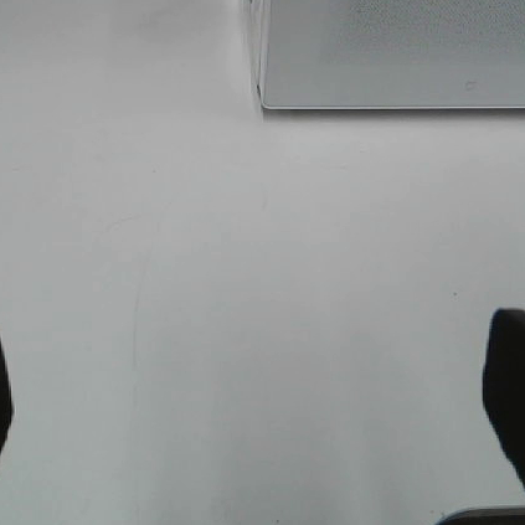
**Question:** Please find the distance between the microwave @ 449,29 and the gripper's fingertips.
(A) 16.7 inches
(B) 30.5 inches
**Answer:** A

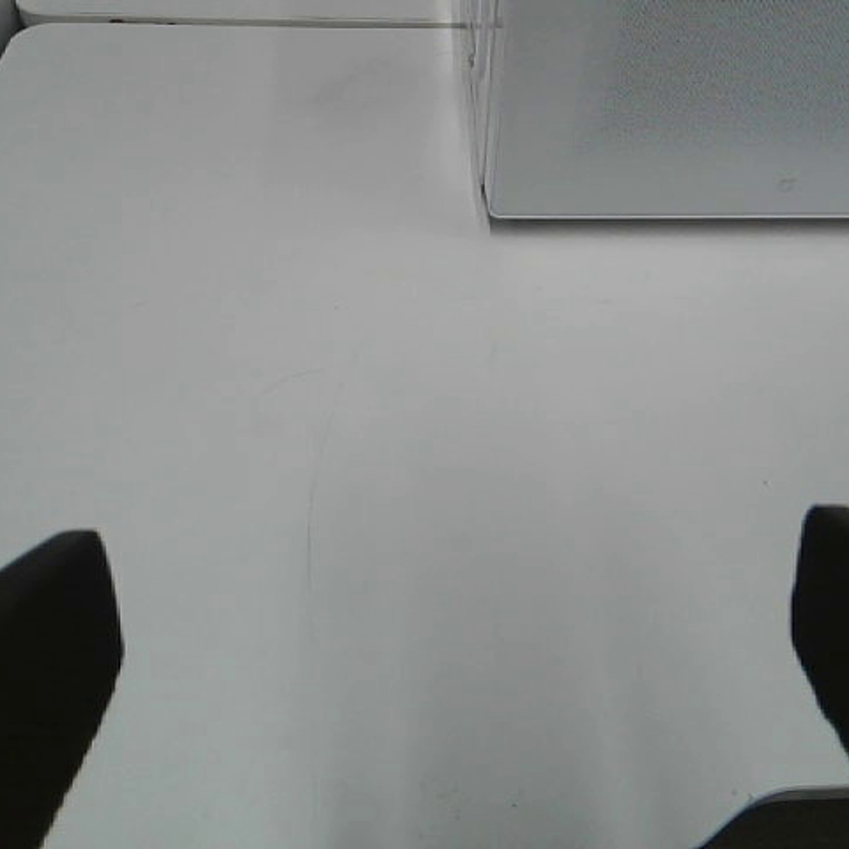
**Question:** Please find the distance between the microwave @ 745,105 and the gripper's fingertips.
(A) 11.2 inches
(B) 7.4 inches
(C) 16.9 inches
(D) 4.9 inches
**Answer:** C

